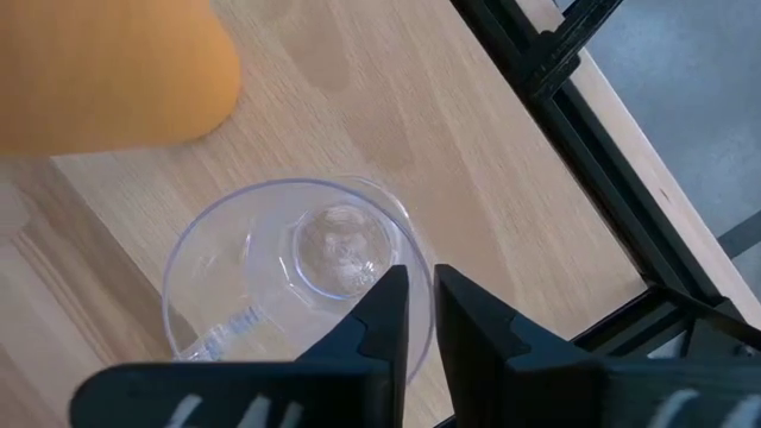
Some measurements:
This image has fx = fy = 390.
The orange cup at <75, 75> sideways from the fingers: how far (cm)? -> left by 7.9
